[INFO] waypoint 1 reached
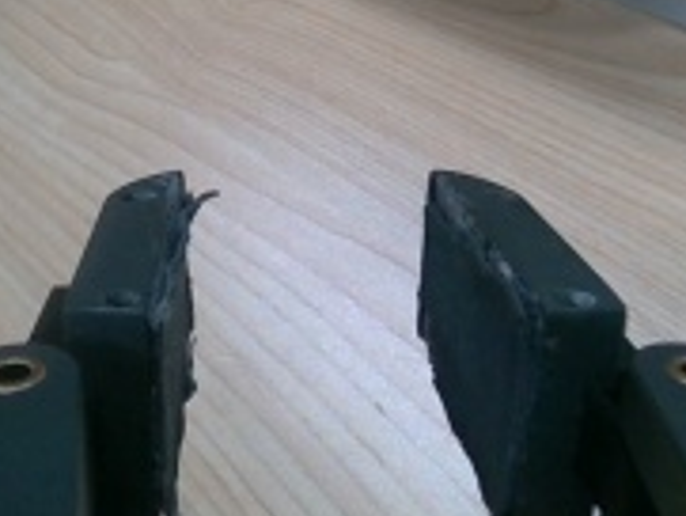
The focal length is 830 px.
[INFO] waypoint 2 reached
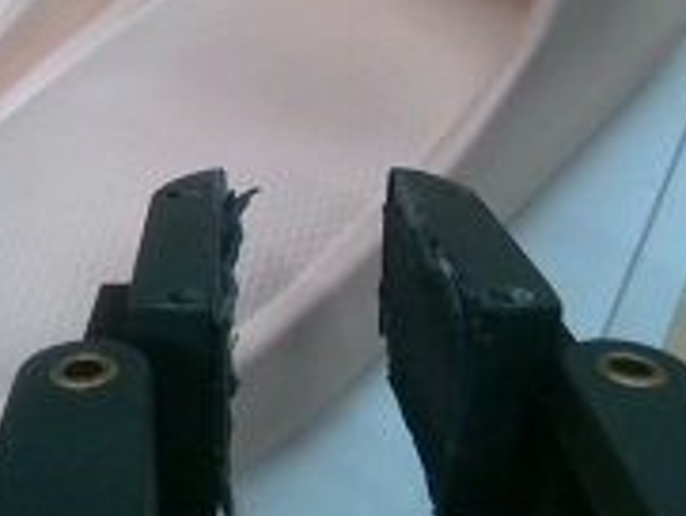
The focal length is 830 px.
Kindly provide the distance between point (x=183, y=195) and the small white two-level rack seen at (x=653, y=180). I get 117 millimetres.
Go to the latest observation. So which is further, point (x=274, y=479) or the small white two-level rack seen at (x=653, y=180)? The small white two-level rack seen at (x=653, y=180) is further.
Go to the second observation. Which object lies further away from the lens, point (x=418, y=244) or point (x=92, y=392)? Point (x=418, y=244), by depth.
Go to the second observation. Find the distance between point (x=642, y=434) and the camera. 66 millimetres or so.
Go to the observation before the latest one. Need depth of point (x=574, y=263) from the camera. 83 millimetres from the camera.
